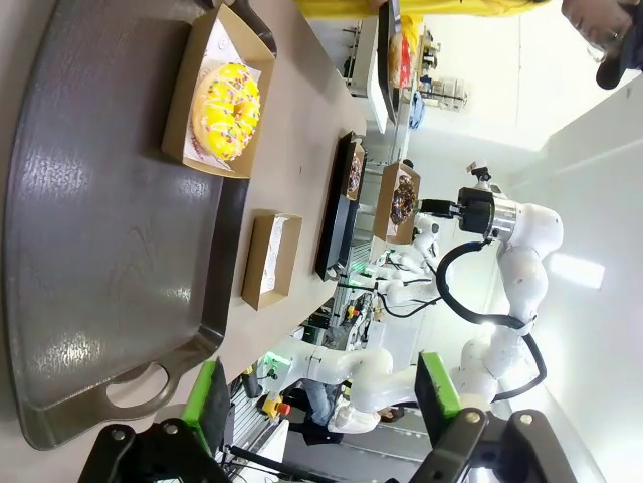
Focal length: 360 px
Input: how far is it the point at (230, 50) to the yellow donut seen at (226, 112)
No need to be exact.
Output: The distance is about 8 centimetres.
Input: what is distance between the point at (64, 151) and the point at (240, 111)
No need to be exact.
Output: About 19 centimetres, straight-line.
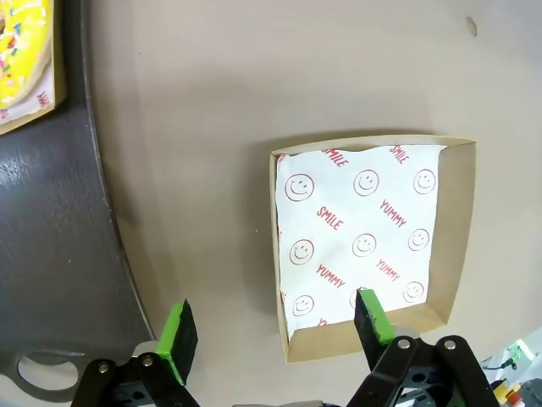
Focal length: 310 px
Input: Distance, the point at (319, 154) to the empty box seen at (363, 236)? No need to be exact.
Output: approx 7 centimetres
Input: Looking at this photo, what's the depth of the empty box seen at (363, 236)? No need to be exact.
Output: 20 centimetres or so.
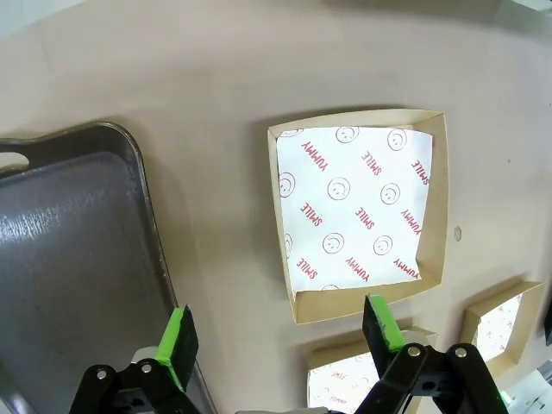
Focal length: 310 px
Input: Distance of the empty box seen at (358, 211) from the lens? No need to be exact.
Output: 24 centimetres or so.
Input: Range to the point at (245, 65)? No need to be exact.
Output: 20 centimetres.
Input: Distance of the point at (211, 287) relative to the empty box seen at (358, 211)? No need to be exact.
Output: The distance is about 13 centimetres.
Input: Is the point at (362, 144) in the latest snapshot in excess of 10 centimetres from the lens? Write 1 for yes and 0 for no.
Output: 1
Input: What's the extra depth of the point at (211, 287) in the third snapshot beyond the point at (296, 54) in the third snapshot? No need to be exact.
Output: Depth difference is 4 centimetres.
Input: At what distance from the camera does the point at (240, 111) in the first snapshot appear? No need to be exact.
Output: That's 34 centimetres.
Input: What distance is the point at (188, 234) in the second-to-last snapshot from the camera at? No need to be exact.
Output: 19 centimetres from the camera.
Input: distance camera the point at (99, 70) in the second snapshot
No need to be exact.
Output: Its depth is about 15 centimetres.
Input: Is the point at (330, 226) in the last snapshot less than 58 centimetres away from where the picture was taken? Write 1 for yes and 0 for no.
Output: 1
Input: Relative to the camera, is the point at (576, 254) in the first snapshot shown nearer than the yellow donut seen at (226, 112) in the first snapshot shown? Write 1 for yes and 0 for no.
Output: 0
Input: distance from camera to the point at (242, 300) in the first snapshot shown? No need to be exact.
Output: 52 centimetres from the camera.
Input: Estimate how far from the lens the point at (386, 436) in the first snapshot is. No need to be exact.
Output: 386 centimetres from the camera.
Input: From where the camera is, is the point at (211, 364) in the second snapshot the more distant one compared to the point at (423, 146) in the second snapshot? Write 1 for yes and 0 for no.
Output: 1
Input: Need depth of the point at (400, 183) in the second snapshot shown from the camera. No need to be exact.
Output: Its depth is about 19 centimetres.
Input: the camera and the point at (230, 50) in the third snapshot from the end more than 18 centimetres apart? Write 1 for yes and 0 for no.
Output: 1
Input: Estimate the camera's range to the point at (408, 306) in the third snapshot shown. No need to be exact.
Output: It's roughly 27 centimetres from the lens.
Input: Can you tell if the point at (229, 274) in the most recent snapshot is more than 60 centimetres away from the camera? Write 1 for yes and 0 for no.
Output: 0
